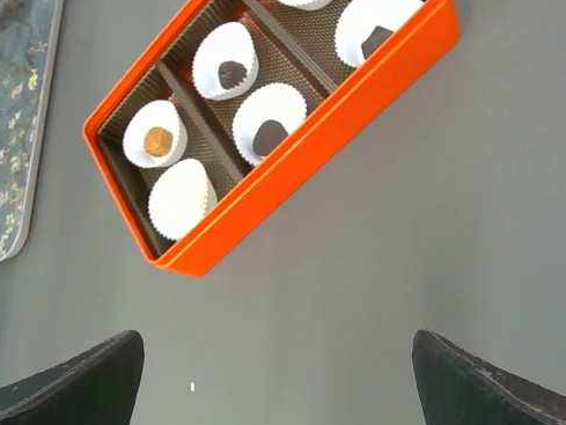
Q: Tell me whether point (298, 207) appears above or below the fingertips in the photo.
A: In the photo, point (298, 207) is above the fingertips.
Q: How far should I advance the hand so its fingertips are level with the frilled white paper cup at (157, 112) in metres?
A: The frilled white paper cup at (157, 112) is 0.348 metres ahead.
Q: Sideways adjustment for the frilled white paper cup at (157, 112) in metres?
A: Probably 0.129 metres left.
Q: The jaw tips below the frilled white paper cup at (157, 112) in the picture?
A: Yes.
